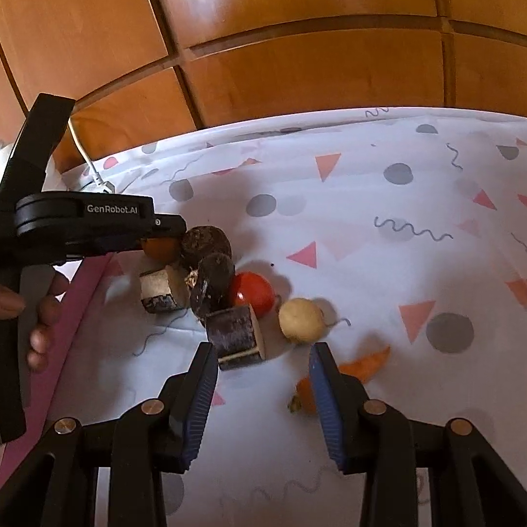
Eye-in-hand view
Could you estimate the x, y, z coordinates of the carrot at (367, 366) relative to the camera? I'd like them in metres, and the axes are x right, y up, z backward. (0.055, -0.050, -0.144)
